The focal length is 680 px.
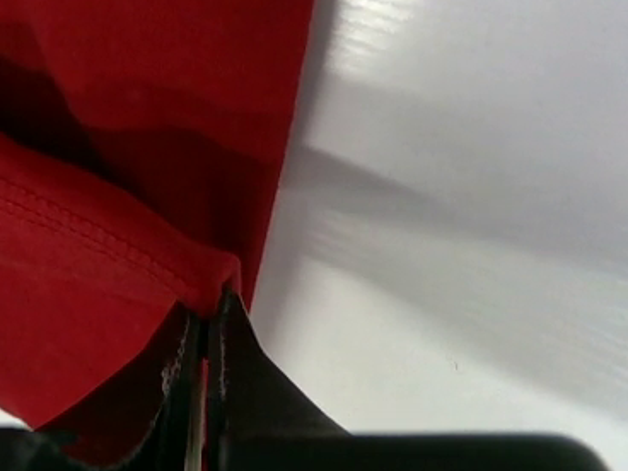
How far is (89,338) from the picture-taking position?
0.20 meters

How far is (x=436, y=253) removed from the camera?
15.9 cm

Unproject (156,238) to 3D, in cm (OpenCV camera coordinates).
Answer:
(-3.5, 0.1, 14.7)

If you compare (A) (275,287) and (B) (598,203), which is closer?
(B) (598,203)

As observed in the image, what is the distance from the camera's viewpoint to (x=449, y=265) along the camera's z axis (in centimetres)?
16.0

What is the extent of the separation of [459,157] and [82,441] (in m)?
0.10

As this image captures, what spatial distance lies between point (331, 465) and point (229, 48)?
0.385ft

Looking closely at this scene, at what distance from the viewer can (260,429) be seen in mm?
77

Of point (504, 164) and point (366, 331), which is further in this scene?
point (366, 331)

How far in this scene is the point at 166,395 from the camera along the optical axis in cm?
8.8

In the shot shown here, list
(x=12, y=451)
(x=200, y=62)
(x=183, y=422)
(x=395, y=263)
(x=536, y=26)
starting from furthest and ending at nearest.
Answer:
1. (x=395, y=263)
2. (x=200, y=62)
3. (x=536, y=26)
4. (x=183, y=422)
5. (x=12, y=451)

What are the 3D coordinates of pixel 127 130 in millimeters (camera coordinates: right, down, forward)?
(-45, -25, 159)

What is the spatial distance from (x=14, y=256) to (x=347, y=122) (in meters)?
0.09

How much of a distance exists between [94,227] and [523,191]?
0.09m

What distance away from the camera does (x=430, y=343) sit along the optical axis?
179 millimetres

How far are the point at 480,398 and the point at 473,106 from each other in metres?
0.09

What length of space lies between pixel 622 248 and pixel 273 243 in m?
0.08

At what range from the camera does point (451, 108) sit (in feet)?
0.44

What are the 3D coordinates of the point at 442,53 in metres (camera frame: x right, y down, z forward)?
(0.024, -0.034, 0.129)

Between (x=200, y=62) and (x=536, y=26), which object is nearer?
(x=536, y=26)

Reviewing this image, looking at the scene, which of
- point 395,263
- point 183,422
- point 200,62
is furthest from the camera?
point 395,263

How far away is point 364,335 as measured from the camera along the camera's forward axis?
0.615ft

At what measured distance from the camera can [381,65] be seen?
13.5cm
